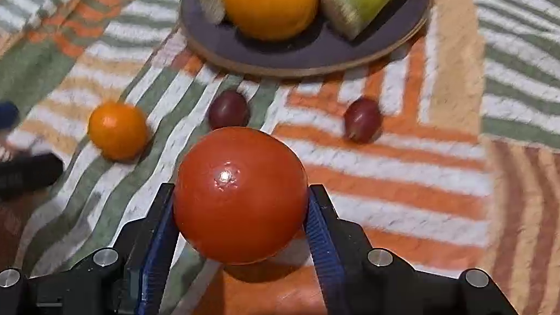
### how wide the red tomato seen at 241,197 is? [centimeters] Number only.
4.2

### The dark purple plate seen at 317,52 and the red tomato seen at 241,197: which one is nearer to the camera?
red tomato

